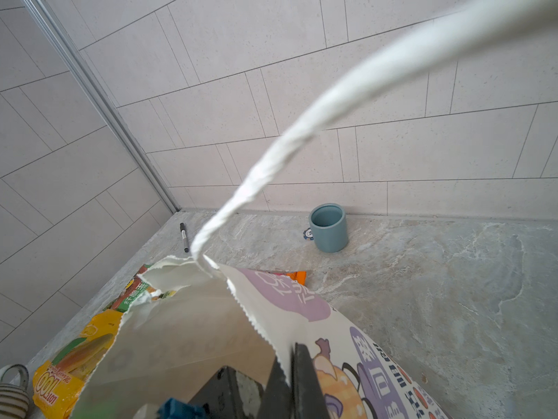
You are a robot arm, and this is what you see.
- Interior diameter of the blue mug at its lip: 7 centimeters
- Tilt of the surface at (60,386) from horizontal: 14°
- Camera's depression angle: 34°
